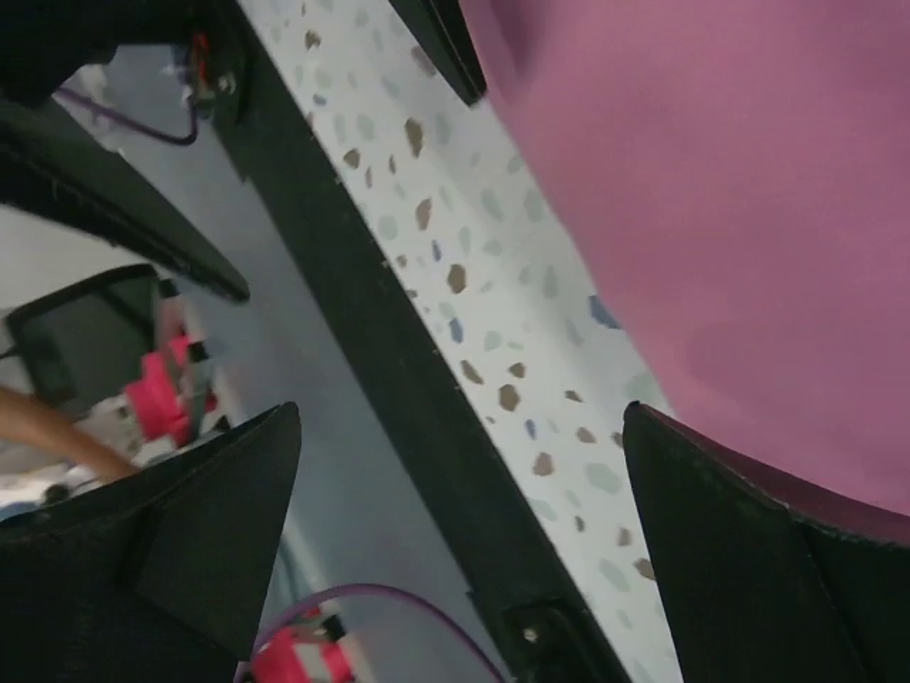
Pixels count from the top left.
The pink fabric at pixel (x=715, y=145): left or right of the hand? right
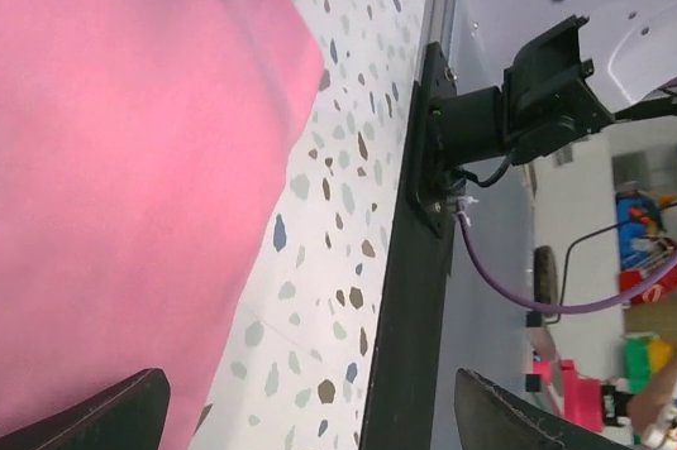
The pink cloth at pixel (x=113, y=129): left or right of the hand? left
